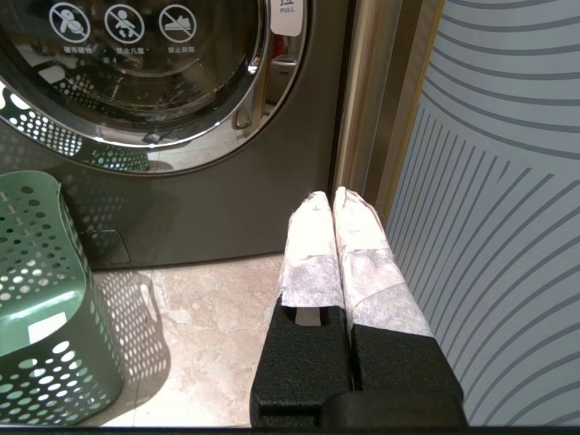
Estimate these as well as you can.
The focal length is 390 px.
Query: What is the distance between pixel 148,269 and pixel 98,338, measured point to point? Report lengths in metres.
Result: 0.325 m.
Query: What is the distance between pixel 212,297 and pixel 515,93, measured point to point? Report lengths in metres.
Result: 0.749 m.
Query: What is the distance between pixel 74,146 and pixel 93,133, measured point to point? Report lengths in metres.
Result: 0.046 m.
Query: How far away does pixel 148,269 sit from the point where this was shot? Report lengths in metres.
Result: 0.901 m.
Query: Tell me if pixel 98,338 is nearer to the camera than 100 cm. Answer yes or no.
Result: Yes.
